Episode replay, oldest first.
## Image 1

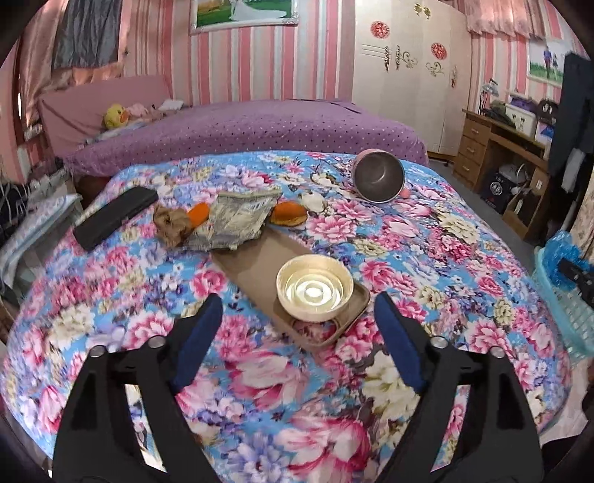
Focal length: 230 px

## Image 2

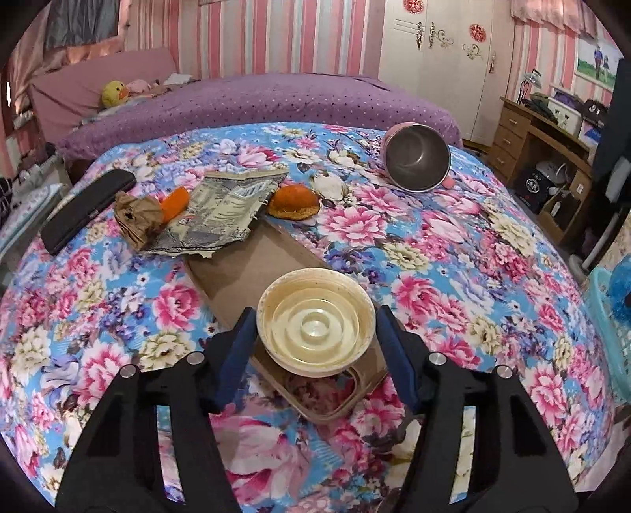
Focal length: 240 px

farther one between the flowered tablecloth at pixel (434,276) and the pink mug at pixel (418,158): The pink mug.
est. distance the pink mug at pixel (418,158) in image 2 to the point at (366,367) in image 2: 24.1 cm.
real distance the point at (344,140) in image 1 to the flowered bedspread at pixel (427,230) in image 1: 78.4 cm.
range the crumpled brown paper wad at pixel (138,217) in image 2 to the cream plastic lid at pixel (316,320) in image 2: 15.5 cm.
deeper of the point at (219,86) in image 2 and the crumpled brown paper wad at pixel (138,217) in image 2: The point at (219,86) in image 2.
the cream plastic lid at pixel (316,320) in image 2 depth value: 12.2 cm.
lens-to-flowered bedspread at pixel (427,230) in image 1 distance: 27.0 cm.
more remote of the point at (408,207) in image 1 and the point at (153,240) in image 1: The point at (408,207) in image 1.
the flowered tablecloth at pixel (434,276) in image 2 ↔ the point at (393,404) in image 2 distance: 10.0 cm.
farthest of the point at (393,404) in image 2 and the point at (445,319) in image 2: The point at (445,319) in image 2.
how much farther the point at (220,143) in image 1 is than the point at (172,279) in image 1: 70.5 cm.
